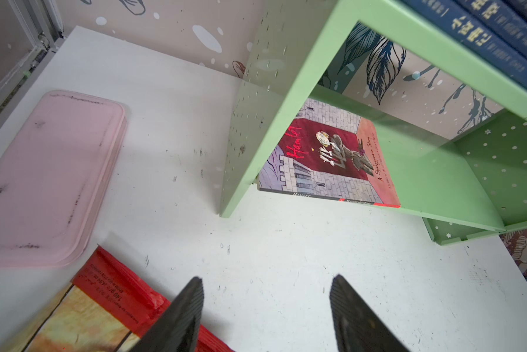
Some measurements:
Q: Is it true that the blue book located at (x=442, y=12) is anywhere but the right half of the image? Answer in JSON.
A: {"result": "no"}
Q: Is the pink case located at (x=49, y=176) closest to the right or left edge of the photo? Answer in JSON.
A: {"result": "left"}
